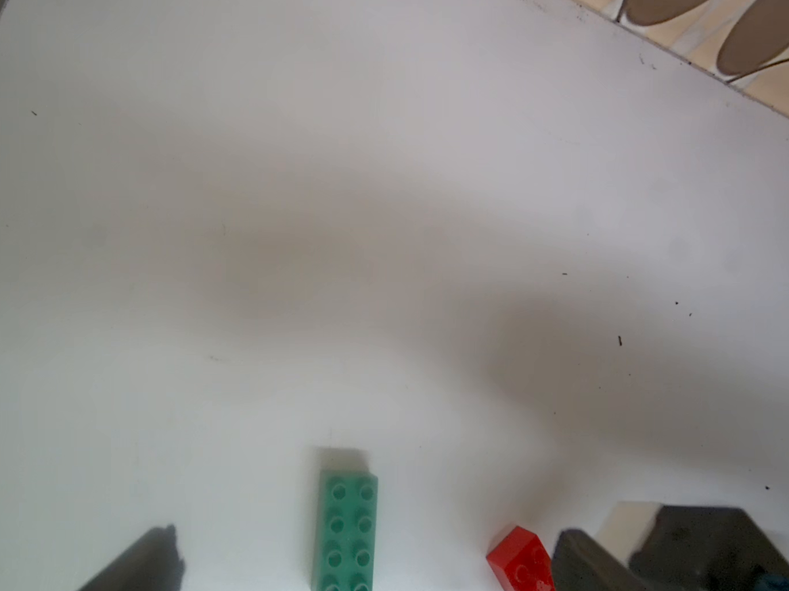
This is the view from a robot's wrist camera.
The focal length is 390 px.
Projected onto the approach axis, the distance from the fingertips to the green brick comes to three inches.
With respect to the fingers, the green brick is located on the left.
